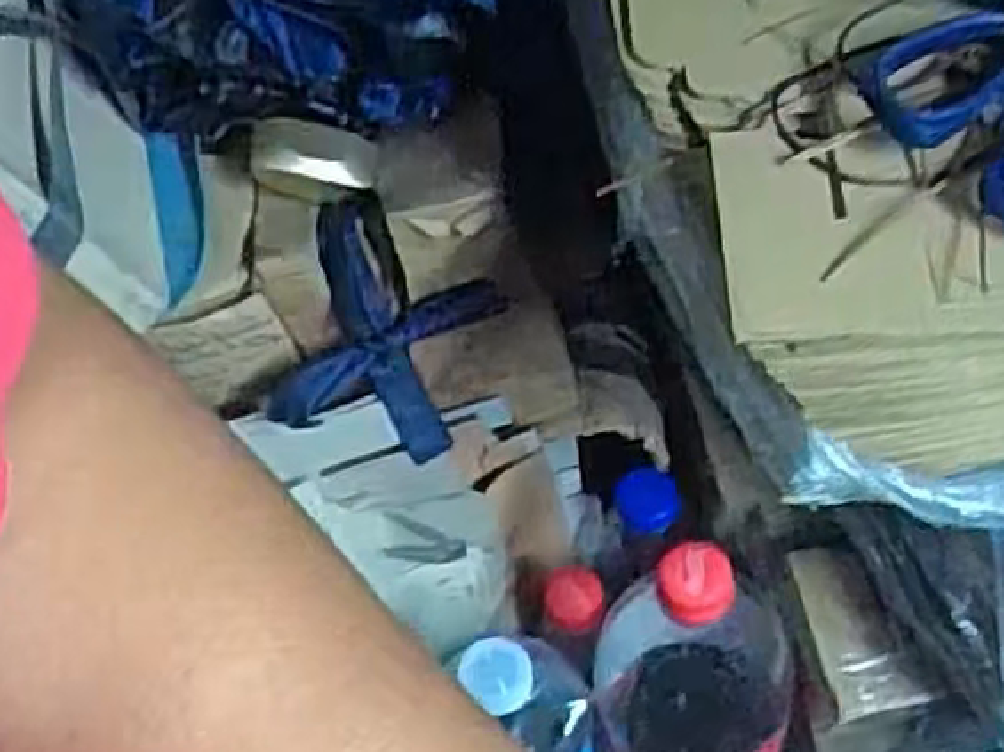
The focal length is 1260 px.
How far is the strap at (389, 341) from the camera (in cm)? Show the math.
Edge pixels: (366, 192), (296, 429)
Physical span ≈ 10.9 cm
Apparent span = sqrt((366 - 296)^2 + (429 - 192)^2) = 247 px
Depth = focal length * physical span / apparent span = 1260 * 10.9 / 247 = 55.6 cm
